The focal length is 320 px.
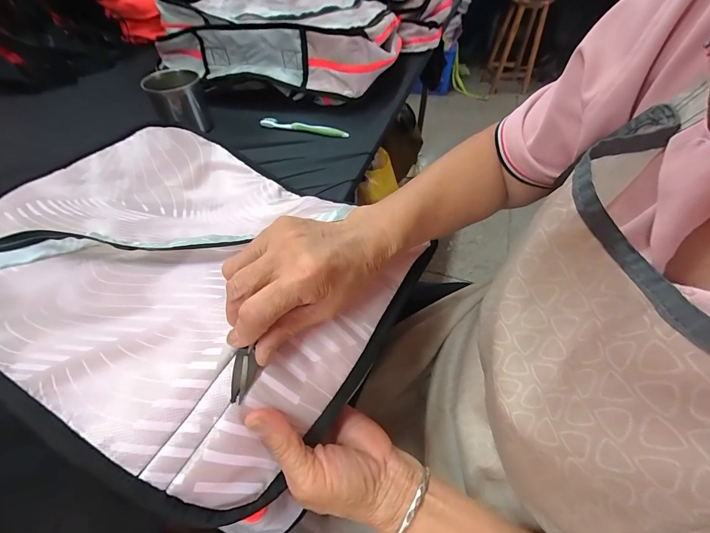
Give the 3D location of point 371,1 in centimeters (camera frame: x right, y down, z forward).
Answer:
(4.5, -70.6, 86.3)

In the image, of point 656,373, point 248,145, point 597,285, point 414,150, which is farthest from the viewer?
point 414,150

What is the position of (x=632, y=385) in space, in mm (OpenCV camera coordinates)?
(118, 51, 139)

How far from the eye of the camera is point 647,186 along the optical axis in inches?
7.66

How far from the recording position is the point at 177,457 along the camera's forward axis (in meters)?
0.201

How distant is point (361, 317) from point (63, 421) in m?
0.207

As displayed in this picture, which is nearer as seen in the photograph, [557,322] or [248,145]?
[557,322]

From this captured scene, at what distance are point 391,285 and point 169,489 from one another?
21.3 centimetres

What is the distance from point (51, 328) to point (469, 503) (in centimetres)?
34.4

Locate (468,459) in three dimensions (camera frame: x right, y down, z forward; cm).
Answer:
(10.3, 17.4, 29.3)

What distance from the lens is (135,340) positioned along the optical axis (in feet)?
0.783

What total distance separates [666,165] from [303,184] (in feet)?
1.470

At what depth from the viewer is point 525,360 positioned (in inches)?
7.80

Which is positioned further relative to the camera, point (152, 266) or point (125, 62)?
point (125, 62)

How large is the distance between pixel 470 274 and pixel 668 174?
126.2cm

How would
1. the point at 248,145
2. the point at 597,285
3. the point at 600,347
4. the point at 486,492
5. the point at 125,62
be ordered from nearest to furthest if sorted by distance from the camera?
the point at 600,347, the point at 597,285, the point at 486,492, the point at 248,145, the point at 125,62

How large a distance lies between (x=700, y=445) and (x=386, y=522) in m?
0.188

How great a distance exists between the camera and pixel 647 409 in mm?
134

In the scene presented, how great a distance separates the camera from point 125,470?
193mm

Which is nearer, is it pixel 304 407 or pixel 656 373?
pixel 656 373

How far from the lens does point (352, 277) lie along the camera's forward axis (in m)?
0.222

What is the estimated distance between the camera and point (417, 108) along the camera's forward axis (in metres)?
1.784

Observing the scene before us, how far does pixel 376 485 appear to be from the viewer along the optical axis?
23.0 cm
